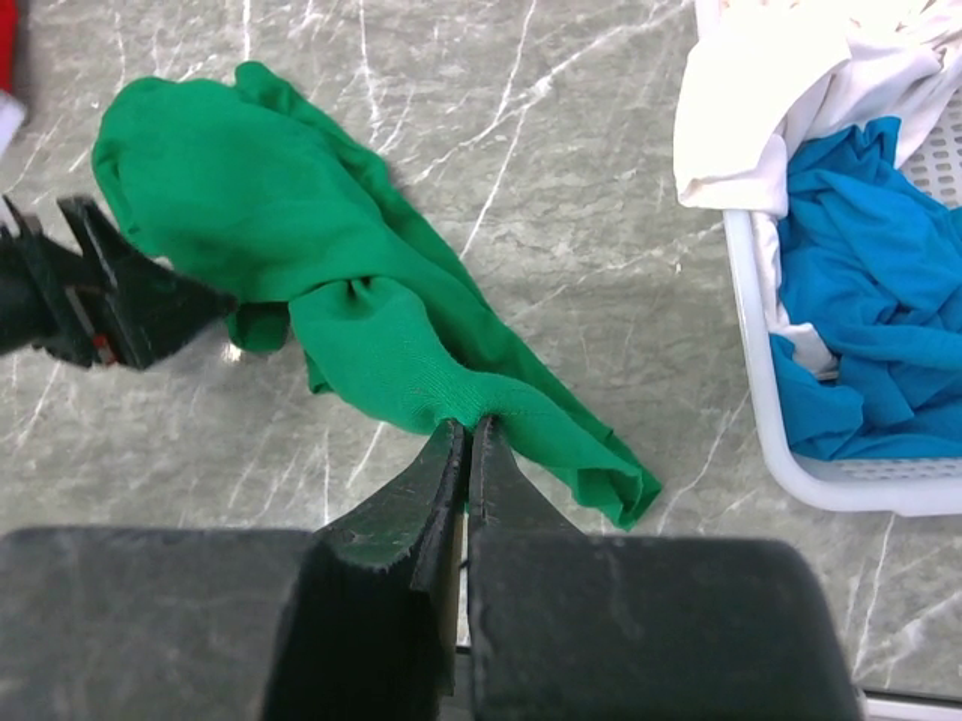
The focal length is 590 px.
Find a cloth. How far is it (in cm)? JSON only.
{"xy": [238, 184], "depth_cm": 44.2}
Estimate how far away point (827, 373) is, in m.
0.36
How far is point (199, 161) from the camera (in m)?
0.45
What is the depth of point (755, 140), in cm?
30.1
